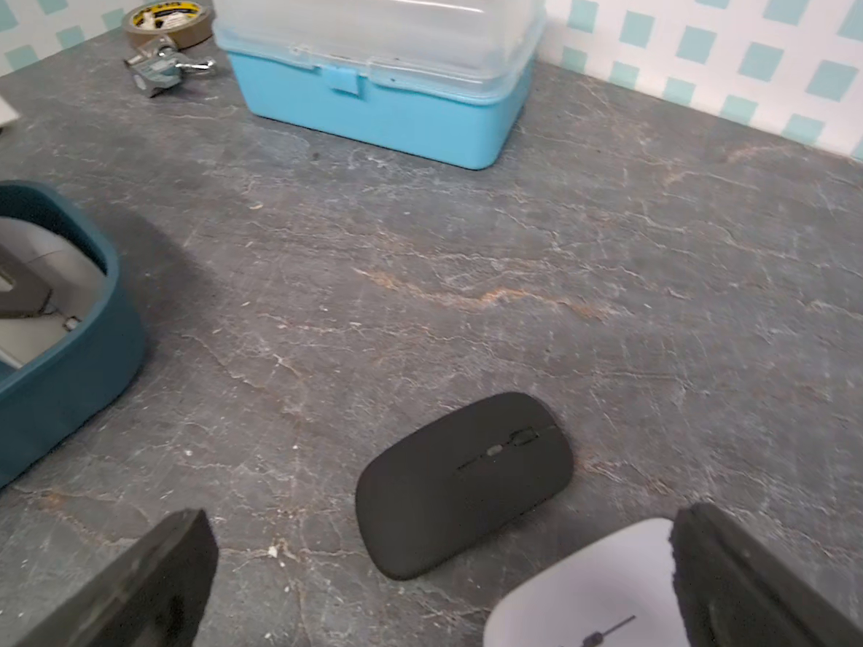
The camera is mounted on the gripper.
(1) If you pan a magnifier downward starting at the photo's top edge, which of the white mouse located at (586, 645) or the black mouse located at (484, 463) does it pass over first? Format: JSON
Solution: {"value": "the black mouse"}
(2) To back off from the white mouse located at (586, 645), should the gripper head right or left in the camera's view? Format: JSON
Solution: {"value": "left"}
